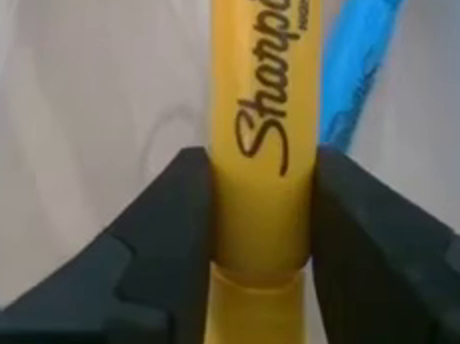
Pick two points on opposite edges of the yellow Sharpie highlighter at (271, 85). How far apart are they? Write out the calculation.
Actual size: about 1.7 cm
Opposite edges: (210, 84), (320, 86)
Apparent size = sqrt((320 - 210)^2 + (86 - 84)^2) = 110 px
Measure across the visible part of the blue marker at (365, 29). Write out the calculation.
Actual size: about 1.6 cm
Opposite edges: (336, 18), (388, 38)
Apparent size = sqrt((388 - 336)^2 + (38 - 18)^2) = 56 px
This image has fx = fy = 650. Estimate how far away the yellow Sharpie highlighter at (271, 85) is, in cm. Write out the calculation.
Depth = focal length * actual size / apparent size = 650 * 1.7 / 110 = 10.0 cm
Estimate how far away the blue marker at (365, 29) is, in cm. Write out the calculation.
Depth = focal length * actual size / apparent size = 650 * 1.6 / 56 = 18.6 cm
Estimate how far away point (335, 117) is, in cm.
17.6
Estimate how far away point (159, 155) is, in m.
0.193
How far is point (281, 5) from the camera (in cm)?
9.4
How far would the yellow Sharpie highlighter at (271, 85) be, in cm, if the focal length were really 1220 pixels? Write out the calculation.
Depth = focal length * actual size / apparent size = 1220 * 1.7 / 110 = 18.9 cm
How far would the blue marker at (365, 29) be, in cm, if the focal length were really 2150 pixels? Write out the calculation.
Depth = focal length * actual size / apparent size = 2150 * 1.6 / 56 = 61.4 cm
